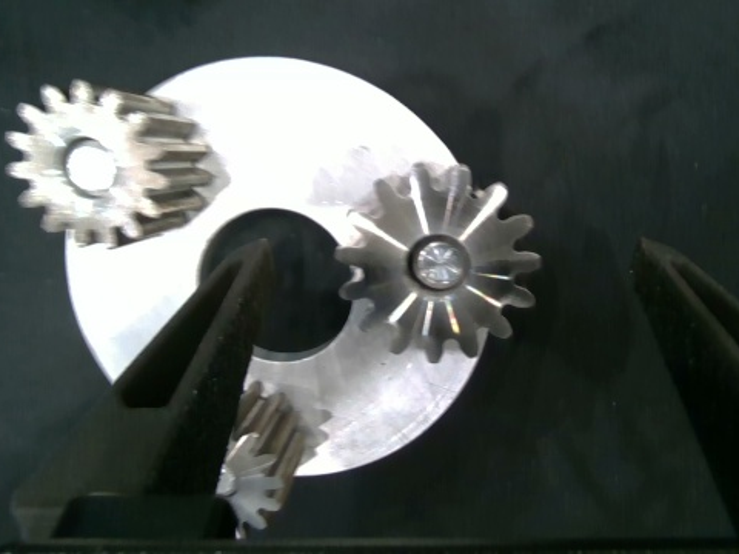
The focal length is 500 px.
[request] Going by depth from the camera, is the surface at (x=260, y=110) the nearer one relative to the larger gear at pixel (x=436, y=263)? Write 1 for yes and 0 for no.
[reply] 0
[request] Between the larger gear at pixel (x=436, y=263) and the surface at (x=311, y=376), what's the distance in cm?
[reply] 7.4 centimetres
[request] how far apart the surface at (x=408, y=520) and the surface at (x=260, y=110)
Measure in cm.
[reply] 15.1 centimetres
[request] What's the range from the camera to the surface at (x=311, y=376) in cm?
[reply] 16.8 centimetres
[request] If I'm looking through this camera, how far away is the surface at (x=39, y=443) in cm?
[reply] 19.5 centimetres
